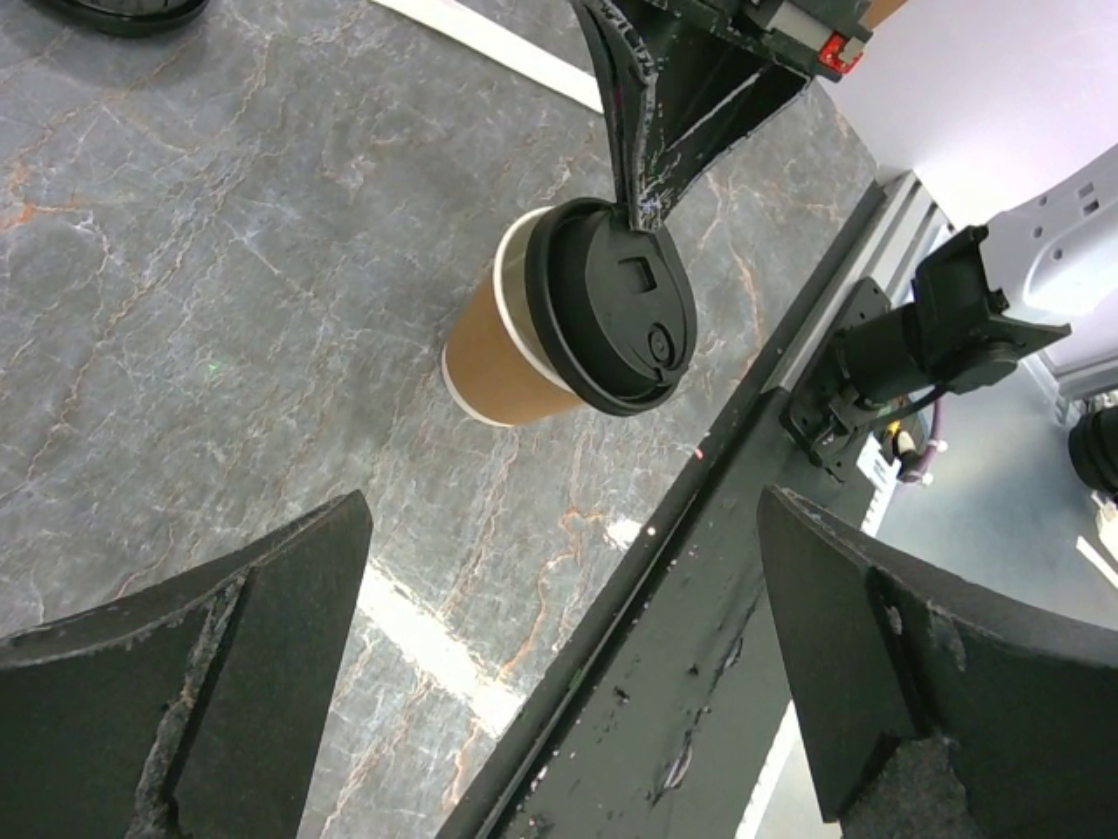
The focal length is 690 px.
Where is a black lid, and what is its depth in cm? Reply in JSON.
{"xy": [612, 305], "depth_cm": 25.1}
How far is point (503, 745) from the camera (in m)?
0.313
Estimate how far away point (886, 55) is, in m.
0.647
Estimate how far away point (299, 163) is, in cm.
33.9
